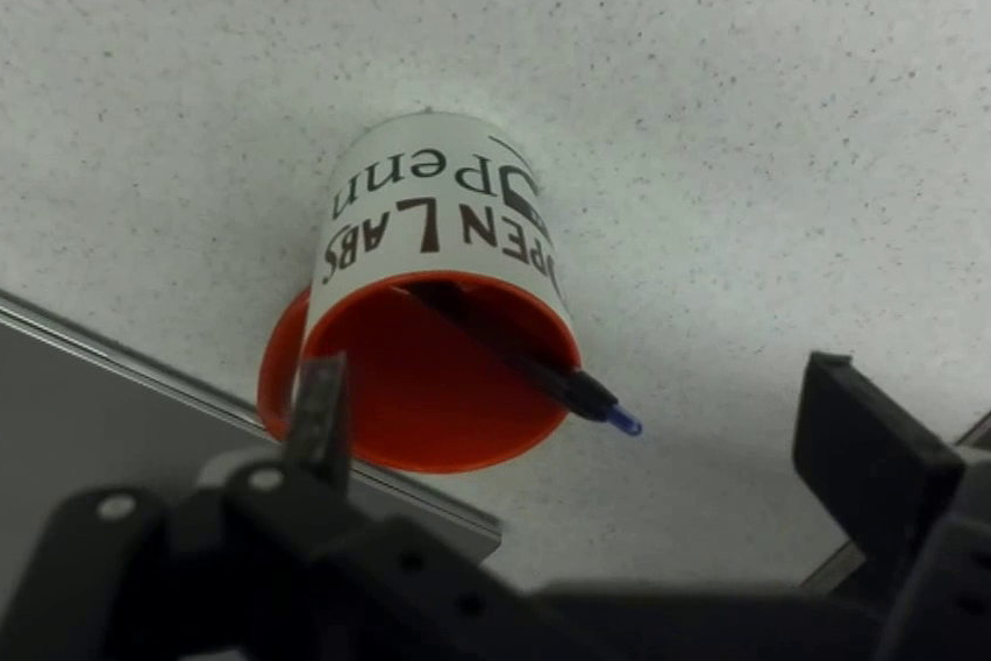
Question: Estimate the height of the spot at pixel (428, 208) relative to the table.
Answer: 0.066 meters

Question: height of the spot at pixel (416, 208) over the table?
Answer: 0.066 meters

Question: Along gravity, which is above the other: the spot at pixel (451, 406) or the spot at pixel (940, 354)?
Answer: The spot at pixel (451, 406)

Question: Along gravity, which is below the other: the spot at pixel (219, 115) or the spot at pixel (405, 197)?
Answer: The spot at pixel (219, 115)

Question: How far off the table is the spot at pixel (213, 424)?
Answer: 0.017 meters

